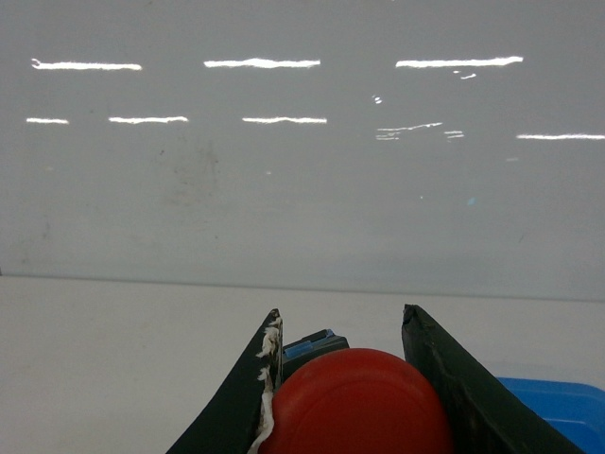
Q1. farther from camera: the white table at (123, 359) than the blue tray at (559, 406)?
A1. Yes.

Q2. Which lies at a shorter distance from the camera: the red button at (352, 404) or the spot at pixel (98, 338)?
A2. The red button at (352, 404).

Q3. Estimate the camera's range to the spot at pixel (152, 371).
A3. Approx. 43.7 cm.

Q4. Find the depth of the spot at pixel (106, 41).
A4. Approx. 49.7 cm.

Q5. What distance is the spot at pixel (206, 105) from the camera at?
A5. Approx. 50.2 cm.

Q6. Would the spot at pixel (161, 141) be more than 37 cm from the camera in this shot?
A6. Yes.

